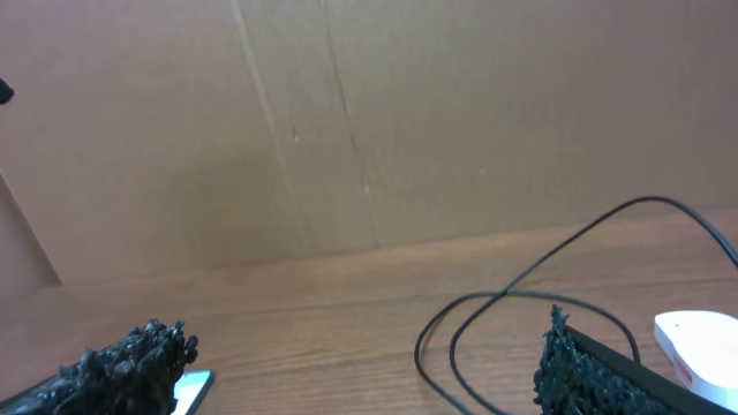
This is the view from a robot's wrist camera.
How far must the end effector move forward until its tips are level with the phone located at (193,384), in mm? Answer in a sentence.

For the fingertips to be even with the phone located at (193,384), the arm must advance 241 millimeters.

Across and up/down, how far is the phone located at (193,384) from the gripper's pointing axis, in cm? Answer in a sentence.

The sideways and vertical offset from the gripper's axis to the phone located at (193,384) is 20.8 centimeters to the left and 30.7 centimeters down.

